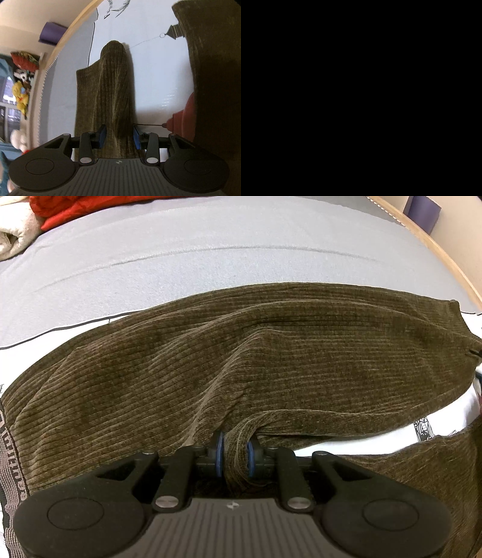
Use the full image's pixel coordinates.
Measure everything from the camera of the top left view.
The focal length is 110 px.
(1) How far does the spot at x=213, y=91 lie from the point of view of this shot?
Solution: approx. 0.075 m
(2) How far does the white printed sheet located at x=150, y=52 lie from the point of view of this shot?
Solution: approx. 0.136 m
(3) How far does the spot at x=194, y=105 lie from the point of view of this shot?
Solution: approx. 0.089 m
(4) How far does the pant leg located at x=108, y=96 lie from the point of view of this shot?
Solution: approx. 0.158 m
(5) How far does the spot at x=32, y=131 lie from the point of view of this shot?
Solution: approx. 0.913 m
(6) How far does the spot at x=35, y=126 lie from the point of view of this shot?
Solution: approx. 0.940 m
